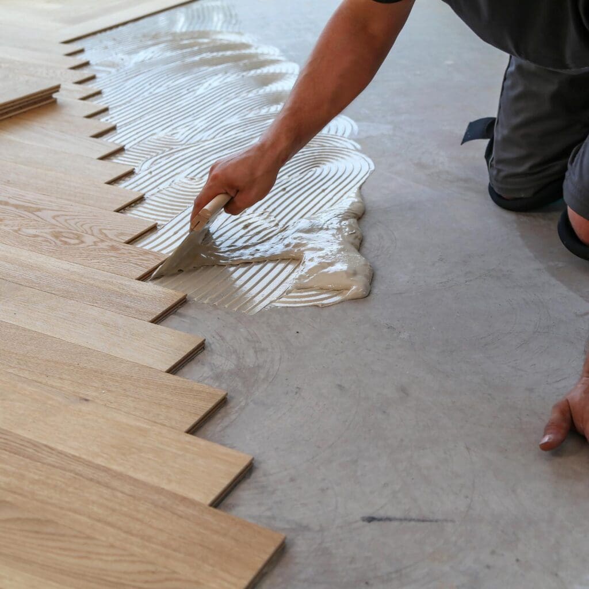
Find the depth of the notched trowel. 2.03 meters
